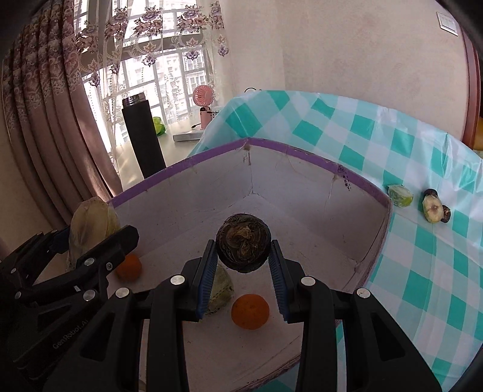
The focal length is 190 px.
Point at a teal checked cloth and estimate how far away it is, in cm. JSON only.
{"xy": [376, 146], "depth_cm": 34.9}
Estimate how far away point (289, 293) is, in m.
0.073
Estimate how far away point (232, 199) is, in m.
0.345
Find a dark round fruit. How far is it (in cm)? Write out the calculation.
Location: (244, 238)
Endpoints: (233, 269), (253, 215)
Size in the image = sqrt((253 - 233)^2 + (269 - 215)^2) = 58 px
Physical size: about 3.7 cm
Distance = focal length * physical size / size in the image = 190 * 3.7 / 58 = 12.1 cm
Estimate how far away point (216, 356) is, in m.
0.152
